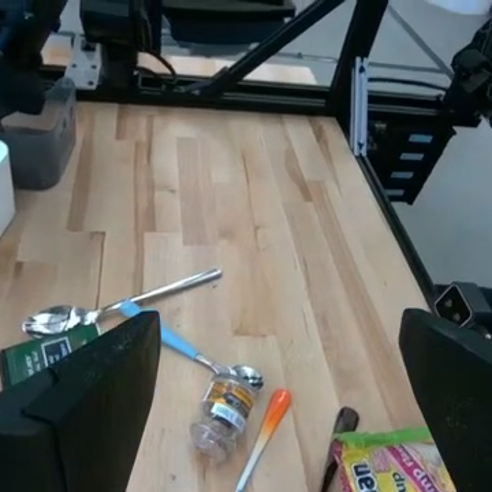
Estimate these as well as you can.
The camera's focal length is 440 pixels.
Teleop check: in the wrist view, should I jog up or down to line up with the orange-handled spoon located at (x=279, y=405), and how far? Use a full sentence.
Seen from the wrist camera, the orange-handled spoon located at (x=279, y=405) sits off the gripper axis vertically, at 20.6 centimetres down.
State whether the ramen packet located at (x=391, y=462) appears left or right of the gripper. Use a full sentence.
The side of the gripper that the ramen packet located at (x=391, y=462) is on is the right.
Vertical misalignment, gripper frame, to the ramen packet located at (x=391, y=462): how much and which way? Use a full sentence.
The TCP, moving up or down in the tool frame to center on the ramen packet located at (x=391, y=462), needs to go 20.2 centimetres down.
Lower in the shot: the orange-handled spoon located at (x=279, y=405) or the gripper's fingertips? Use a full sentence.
The orange-handled spoon located at (x=279, y=405) is lower in the shot.
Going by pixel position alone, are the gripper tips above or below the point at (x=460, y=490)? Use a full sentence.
The gripper tips appear above the point at (x=460, y=490) in the 2D image.
